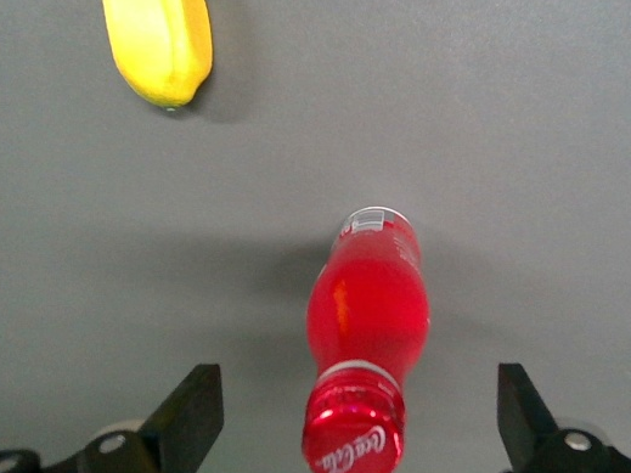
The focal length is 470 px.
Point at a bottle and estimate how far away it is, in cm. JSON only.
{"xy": [368, 308], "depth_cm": 16.4}
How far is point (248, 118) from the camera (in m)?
0.281
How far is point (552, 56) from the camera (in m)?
0.275
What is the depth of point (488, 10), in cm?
26.9
